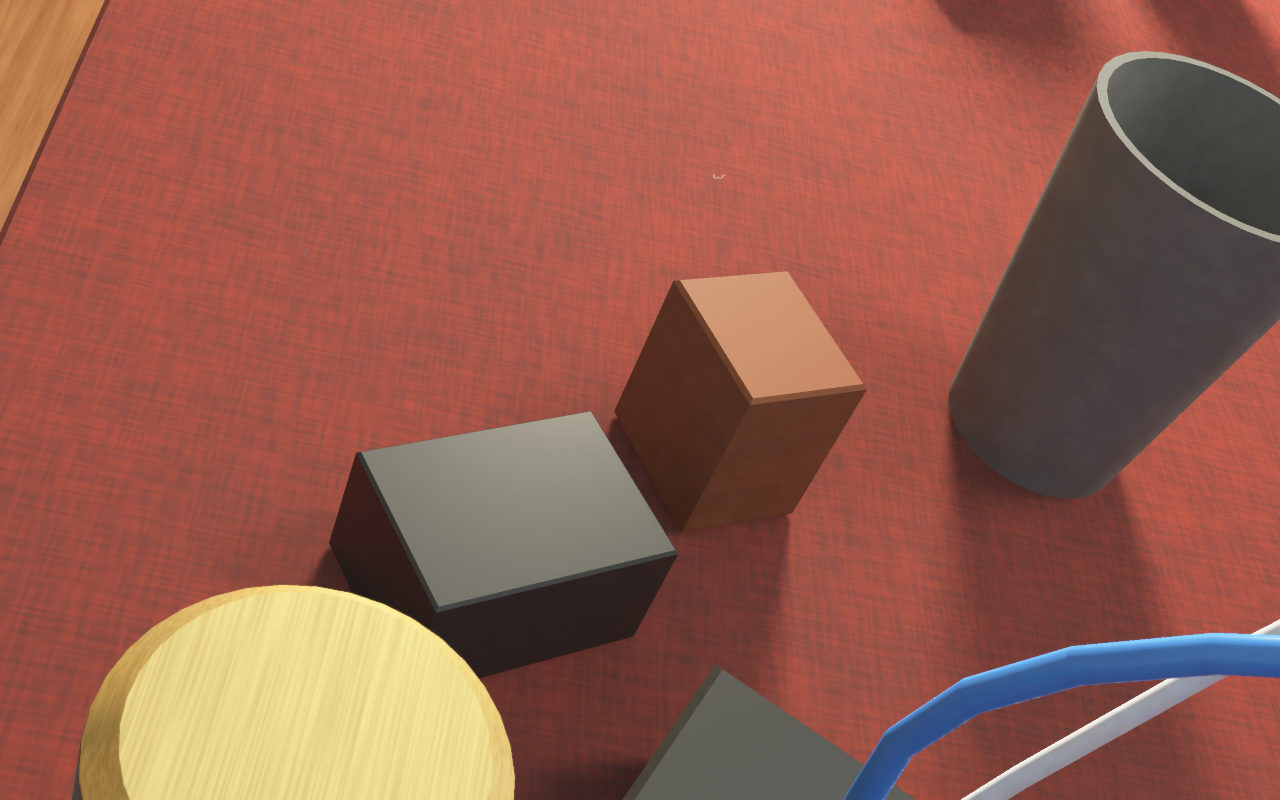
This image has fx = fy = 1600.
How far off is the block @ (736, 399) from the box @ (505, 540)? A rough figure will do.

Roughly 3 inches.

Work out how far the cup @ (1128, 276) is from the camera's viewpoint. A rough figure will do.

Looks like 17 inches.

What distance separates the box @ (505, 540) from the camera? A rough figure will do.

It's about 14 inches away.

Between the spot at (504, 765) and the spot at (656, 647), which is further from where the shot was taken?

the spot at (656, 647)

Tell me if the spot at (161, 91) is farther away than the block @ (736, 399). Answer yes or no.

Yes

